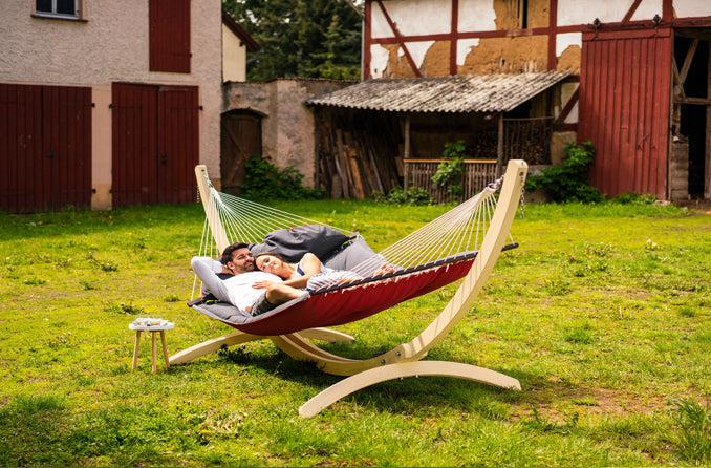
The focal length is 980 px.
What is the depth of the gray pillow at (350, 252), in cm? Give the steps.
Edges: (326, 266), (362, 236)
Actual size ≈ 32.0 cm
Size in the image = √((362 − 326)² + (266 − 236)²) = 47 px
Depth = focal length × actual size ÷ size in the image = 980 × 32.0 ÷ 47 = 667.2 cm
